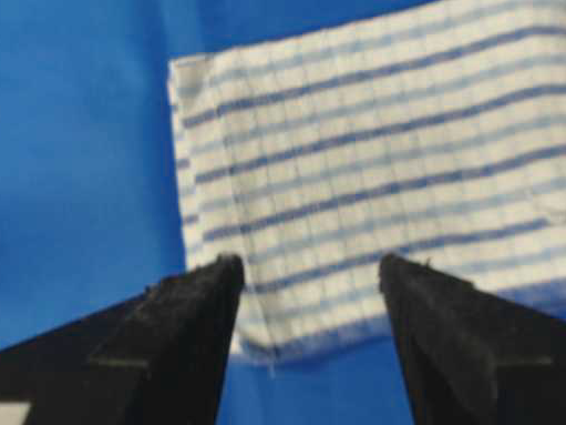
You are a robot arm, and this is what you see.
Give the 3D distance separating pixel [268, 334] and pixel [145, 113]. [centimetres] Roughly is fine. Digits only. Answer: 13
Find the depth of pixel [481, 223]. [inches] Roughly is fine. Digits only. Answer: 12
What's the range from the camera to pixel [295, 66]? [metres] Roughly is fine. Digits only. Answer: 0.33
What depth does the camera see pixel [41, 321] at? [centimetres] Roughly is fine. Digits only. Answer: 34
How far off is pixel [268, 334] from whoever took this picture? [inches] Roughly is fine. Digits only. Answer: 12
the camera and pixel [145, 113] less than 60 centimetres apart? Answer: yes
